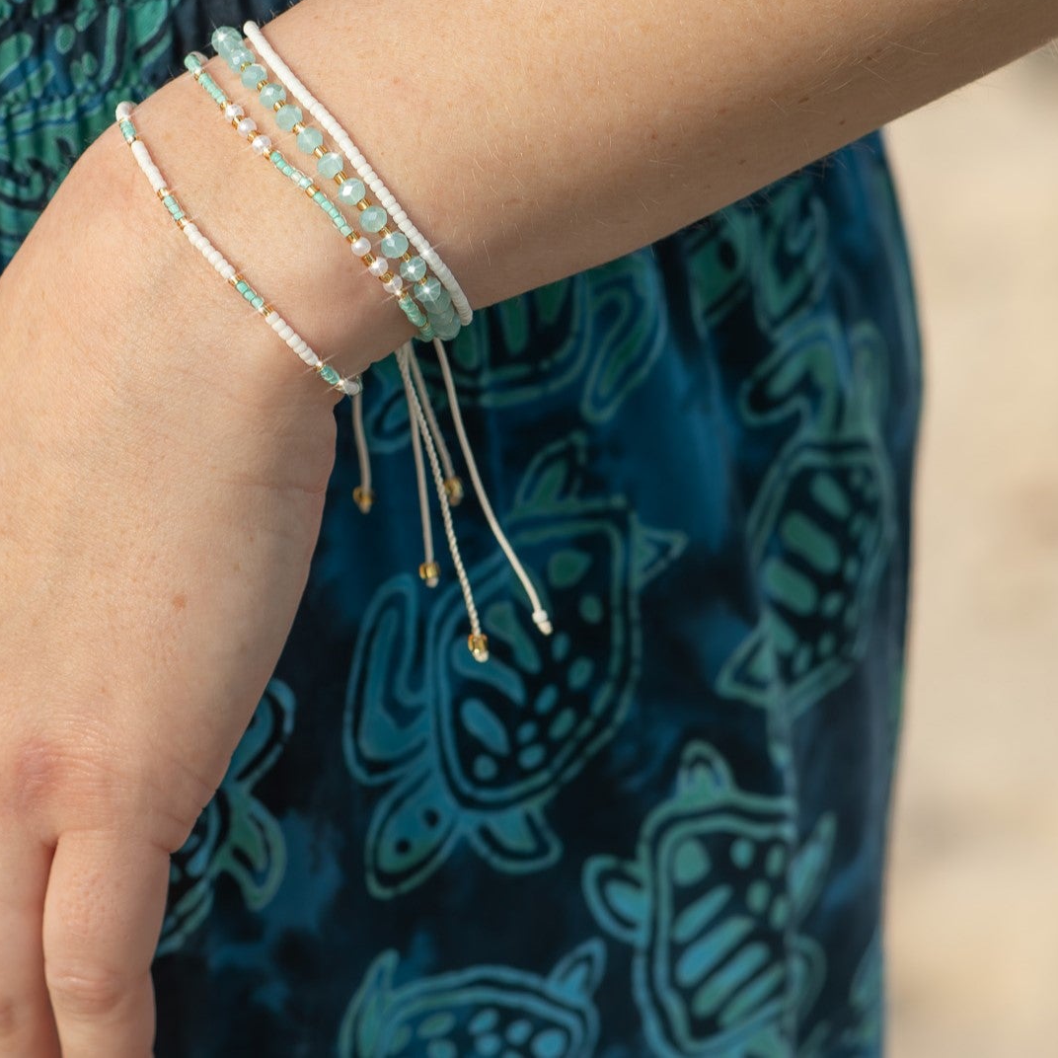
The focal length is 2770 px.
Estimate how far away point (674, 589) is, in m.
0.536
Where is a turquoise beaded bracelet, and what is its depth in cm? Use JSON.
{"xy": [345, 193], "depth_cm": 41.9}
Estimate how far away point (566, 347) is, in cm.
52.1
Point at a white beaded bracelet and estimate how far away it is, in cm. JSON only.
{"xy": [355, 163], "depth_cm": 42.0}
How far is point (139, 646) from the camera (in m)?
0.431
